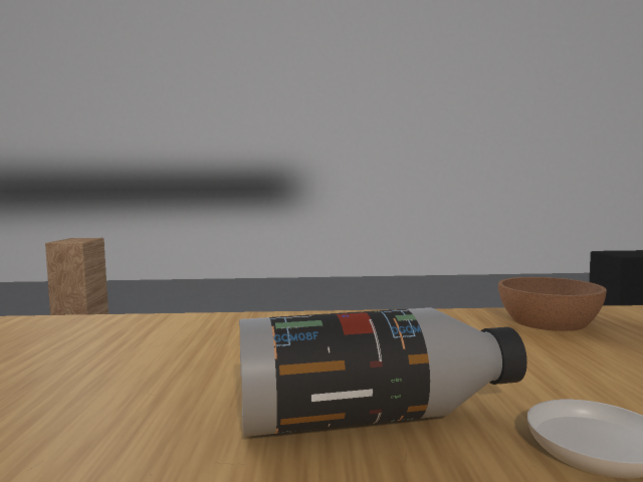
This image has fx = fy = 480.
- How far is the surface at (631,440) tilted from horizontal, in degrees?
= 0
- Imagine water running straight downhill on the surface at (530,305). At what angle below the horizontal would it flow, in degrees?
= 74
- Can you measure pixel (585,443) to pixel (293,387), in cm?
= 14
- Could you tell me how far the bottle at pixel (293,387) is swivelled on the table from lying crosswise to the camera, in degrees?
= 11
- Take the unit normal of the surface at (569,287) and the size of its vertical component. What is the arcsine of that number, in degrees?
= 10
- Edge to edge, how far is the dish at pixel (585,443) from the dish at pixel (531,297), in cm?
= 15
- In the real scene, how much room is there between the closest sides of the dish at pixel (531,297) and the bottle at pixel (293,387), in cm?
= 14
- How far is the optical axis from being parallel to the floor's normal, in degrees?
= 84
